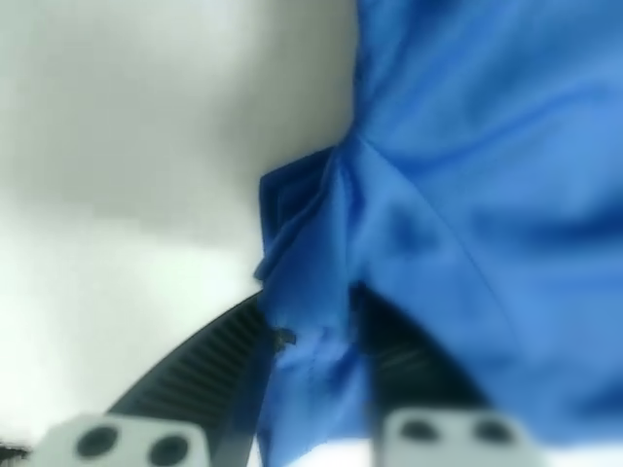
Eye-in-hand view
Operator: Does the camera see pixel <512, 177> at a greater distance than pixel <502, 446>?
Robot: yep
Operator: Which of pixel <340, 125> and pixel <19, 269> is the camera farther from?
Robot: pixel <19, 269>
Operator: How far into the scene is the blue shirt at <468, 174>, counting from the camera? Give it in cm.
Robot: 12.6 cm
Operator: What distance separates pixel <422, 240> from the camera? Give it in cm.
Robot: 13.4 cm
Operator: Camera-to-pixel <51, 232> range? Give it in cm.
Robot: 13.7 cm
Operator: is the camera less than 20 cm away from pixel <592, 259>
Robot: yep
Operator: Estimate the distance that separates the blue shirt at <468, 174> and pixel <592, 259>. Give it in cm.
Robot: 4.8 cm
